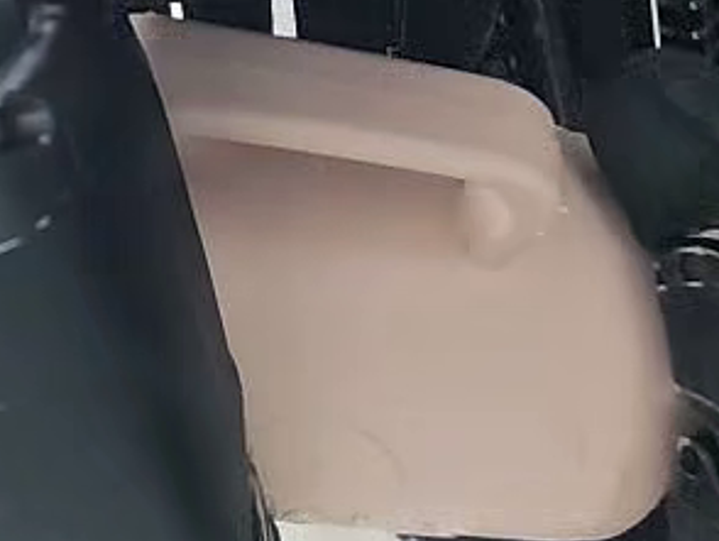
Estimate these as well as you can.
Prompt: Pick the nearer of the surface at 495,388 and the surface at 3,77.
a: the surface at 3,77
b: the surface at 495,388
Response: a

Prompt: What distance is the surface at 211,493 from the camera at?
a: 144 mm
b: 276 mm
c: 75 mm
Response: c

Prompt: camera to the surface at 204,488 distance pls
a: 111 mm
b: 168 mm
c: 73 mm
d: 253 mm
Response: c

